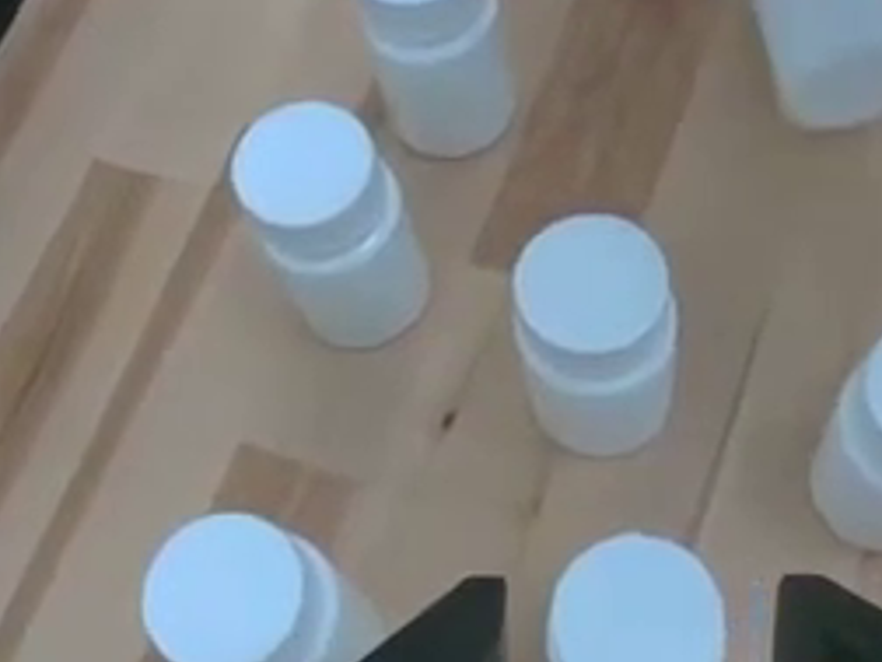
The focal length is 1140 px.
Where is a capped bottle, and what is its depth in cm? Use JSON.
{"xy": [635, 632], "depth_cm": 23.3}
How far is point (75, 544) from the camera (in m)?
0.325
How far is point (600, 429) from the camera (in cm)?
30.0
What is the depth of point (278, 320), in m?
0.344
